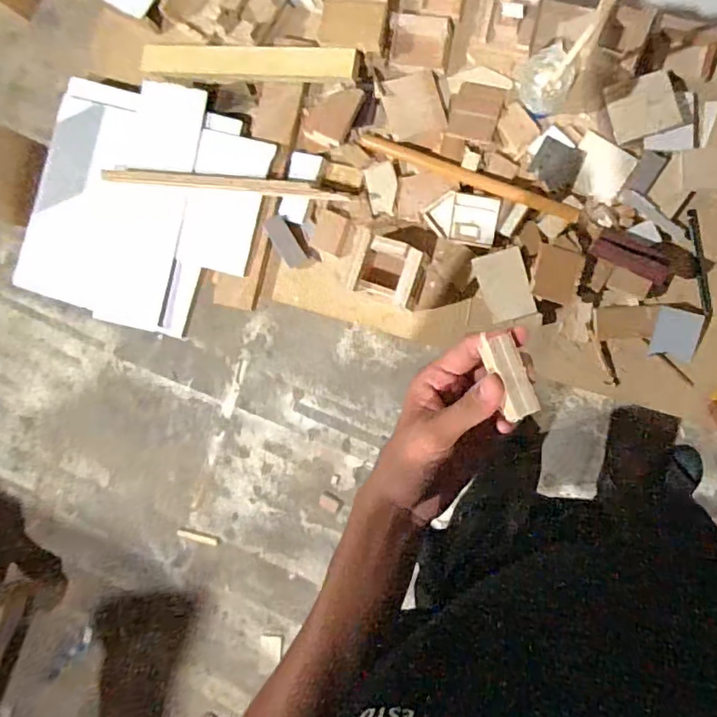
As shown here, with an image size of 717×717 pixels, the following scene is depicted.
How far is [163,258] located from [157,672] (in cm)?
150.9

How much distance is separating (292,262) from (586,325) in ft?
1.394

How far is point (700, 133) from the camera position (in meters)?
0.632

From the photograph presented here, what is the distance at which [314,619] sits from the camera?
403mm

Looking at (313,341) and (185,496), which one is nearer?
(313,341)

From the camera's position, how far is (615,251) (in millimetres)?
641

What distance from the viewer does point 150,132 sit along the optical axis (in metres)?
0.804

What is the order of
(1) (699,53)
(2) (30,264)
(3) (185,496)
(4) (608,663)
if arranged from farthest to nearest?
(3) (185,496)
(2) (30,264)
(1) (699,53)
(4) (608,663)

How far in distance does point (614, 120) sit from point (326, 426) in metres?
1.185

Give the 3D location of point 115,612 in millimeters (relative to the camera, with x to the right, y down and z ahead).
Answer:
(-716, 765, 1838)

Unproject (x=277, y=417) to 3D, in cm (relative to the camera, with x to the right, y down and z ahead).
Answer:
(-22.4, 16.5, 166.0)

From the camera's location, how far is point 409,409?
1.220 feet

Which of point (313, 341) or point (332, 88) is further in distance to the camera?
point (313, 341)

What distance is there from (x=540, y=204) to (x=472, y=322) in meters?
0.188

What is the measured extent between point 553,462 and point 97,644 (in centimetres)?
150.6

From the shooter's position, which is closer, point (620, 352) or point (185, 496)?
point (620, 352)

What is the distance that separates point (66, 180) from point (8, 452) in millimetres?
1315

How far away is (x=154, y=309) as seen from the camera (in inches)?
32.05

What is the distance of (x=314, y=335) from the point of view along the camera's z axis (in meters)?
1.605

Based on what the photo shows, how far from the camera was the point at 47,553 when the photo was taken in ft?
6.239

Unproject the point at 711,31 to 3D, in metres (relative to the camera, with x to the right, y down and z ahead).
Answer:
(0.474, -0.441, 0.599)

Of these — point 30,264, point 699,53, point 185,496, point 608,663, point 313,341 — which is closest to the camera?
point 608,663

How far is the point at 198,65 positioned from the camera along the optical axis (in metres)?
0.798
